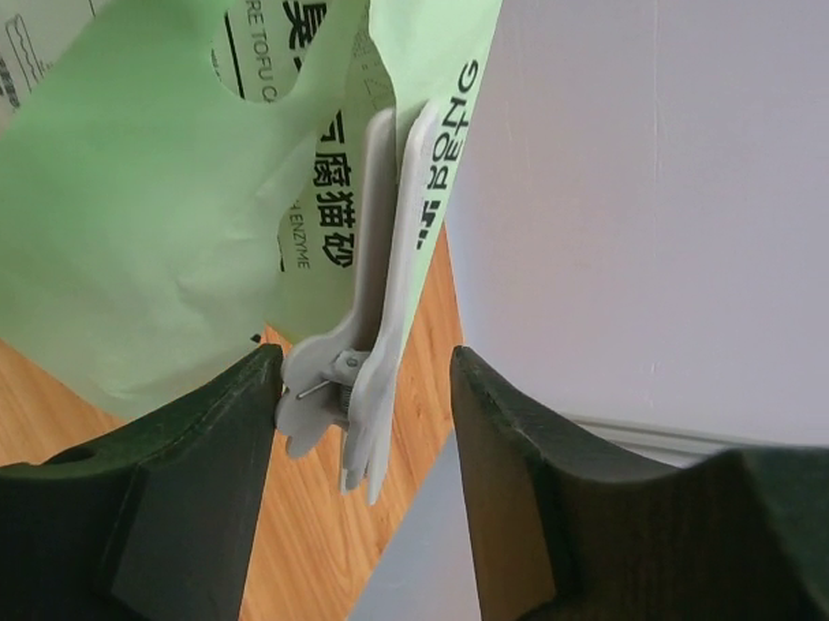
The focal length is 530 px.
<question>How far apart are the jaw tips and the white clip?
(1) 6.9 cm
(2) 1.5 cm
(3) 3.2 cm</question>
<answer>2</answer>
